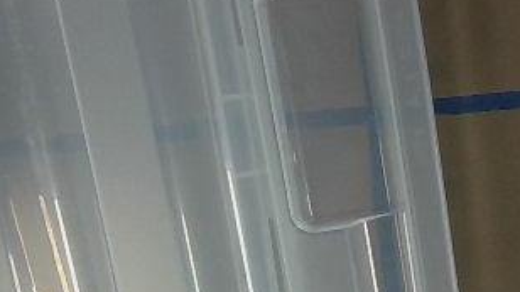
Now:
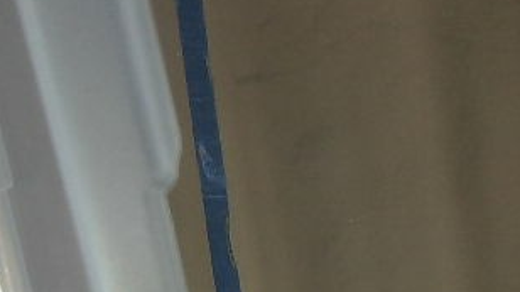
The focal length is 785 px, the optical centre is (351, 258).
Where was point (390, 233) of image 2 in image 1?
[483, 0]
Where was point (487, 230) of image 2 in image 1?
out of view
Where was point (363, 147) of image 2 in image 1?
out of view
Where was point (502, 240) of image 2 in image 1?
out of view
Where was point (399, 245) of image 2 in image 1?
[489, 9]
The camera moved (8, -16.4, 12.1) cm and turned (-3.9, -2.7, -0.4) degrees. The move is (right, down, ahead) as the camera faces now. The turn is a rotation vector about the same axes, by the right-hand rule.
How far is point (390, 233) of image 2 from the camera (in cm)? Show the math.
Same point in image 1: (483, 0)
Lens distortion: small
With the camera's turn undone = (483, 0) rotated by (3.9, 2.7, 0.4) degrees = (527, -62)
Disparity in y = -62 − 233 = -295 px
Pixels from centre = -62 − 258 = -320 px
Depth = (focal length × move down − pixels from centre × move ahead) / disparity = (785 × (-16.4) − (-320) × 12.1) / (-295) = (-12874 − (-3872)) / (-295) = -9002 / (-295) = 30.5 cm
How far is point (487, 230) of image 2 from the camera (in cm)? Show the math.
Same point in image 1: out of view, so can't triangulate
Estimated depth ≈ 30.2 cm
